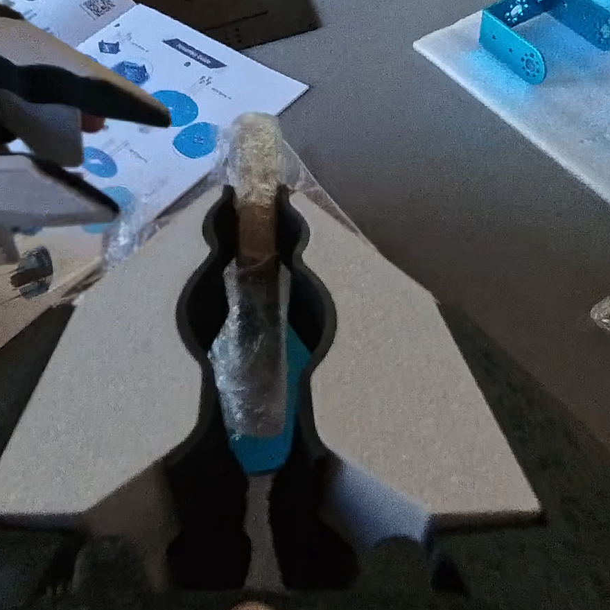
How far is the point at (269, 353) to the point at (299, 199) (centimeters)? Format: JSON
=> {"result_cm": 3.9}
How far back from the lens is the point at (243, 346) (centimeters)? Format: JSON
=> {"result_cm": 13.8}
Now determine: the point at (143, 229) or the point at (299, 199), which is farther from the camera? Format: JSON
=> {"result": "point at (143, 229)"}
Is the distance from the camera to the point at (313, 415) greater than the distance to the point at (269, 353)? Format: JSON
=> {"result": false}
